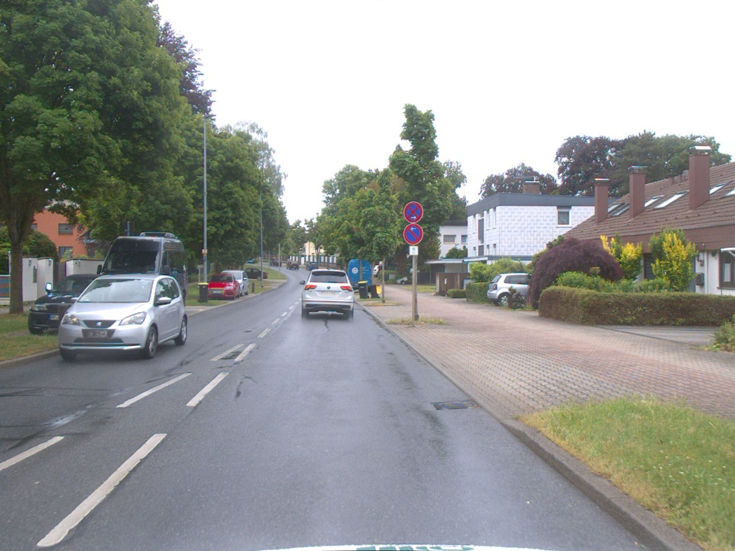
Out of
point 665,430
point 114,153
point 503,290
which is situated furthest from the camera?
point 503,290

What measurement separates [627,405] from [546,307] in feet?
59.1

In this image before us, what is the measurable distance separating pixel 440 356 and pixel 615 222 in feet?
84.3

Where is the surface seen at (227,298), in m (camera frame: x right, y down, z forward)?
(-6.96, 1.09, 36.93)

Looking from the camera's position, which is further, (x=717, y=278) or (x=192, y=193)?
(x=192, y=193)

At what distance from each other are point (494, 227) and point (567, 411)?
2044 inches

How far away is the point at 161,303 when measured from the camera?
47.0 ft

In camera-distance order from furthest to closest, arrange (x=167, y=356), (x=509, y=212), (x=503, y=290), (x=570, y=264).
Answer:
1. (x=509, y=212)
2. (x=503, y=290)
3. (x=570, y=264)
4. (x=167, y=356)

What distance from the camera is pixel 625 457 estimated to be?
216 inches

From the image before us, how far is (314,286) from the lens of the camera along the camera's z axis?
81.1ft

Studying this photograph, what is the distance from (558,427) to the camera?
6.74m

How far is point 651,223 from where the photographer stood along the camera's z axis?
30.9m

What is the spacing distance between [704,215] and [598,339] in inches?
538

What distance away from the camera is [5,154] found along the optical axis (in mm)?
21697

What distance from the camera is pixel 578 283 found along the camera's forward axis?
74.1 feet

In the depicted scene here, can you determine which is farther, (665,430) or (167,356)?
(167,356)

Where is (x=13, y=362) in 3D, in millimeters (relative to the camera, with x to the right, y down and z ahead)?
(-5847, 1378, 12334)

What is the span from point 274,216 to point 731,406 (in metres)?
70.6

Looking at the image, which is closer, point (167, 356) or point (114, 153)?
point (167, 356)

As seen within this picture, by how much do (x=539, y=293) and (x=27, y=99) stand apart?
65.2 ft

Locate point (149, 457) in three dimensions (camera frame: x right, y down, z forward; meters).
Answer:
(-1.84, 1.46, 6.29)

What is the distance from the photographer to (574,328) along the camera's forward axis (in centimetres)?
1849

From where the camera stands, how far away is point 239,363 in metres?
12.6
